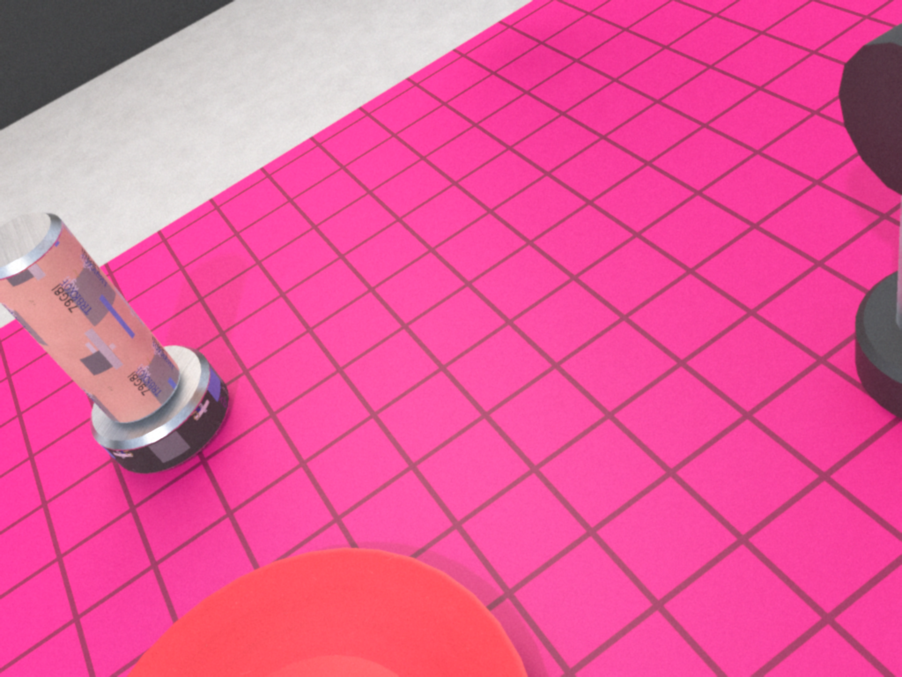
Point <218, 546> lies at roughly 531 millimeters from the camera.
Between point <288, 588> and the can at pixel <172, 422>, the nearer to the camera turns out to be point <288, 588>.
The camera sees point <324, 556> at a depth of 475 millimeters.
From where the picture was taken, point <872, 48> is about 334 millimeters away.
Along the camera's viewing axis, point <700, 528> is 444 millimeters out.
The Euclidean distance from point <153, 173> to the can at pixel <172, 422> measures 2235 millimeters.
